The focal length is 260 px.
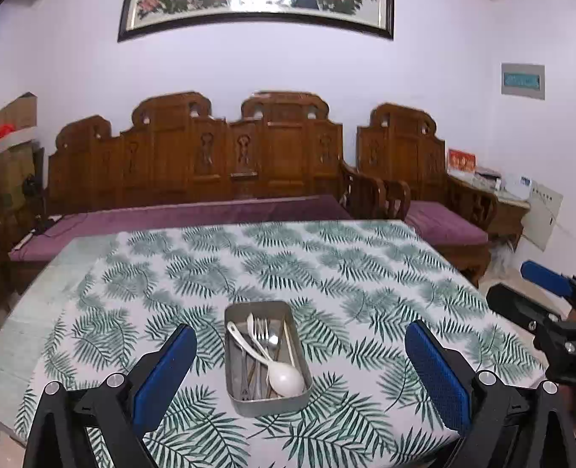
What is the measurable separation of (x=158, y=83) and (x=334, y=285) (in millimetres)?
1572

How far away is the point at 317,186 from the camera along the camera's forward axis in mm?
1567

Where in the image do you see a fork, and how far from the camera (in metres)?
(260, 330), 0.465 metres

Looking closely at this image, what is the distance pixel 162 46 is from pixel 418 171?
6.253 feet

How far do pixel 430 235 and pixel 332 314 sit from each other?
2.811 ft

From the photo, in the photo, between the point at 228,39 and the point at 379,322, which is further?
the point at 228,39

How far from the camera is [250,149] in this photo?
4.860 feet

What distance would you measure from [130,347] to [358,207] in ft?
3.761

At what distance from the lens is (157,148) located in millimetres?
1398

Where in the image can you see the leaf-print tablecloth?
(344, 284)

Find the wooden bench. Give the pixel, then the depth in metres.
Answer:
[234, 153], 1.473 metres

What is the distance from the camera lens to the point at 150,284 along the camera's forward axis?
23.30 inches

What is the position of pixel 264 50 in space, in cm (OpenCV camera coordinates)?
(-16.0, -112.4, 129.8)

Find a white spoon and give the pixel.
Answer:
(286,378)

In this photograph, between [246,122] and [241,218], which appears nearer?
[241,218]

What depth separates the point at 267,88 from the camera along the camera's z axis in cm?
140.4

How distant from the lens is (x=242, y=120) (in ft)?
4.723

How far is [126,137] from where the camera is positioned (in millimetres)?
1352

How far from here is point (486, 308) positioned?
20.36 inches

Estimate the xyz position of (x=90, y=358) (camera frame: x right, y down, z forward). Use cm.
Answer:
(-39.8, 23.6, 36.1)

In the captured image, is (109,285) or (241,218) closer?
(109,285)

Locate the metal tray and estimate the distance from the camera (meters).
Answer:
(266, 401), 0.297 meters
